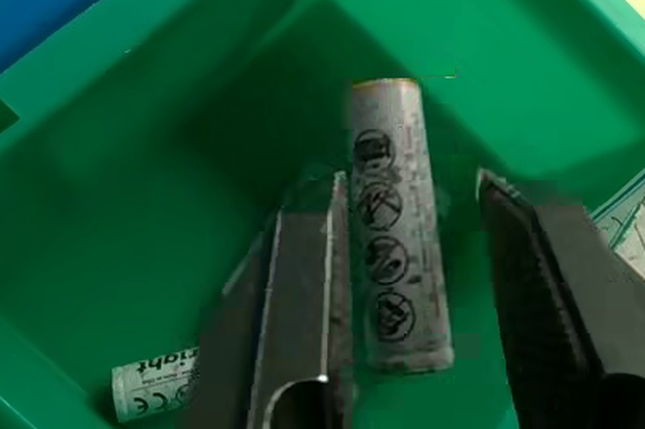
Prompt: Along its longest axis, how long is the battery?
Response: About 5.9 centimetres.

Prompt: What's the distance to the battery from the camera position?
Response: About 12.6 centimetres.

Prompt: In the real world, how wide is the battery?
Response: About 1.6 centimetres.

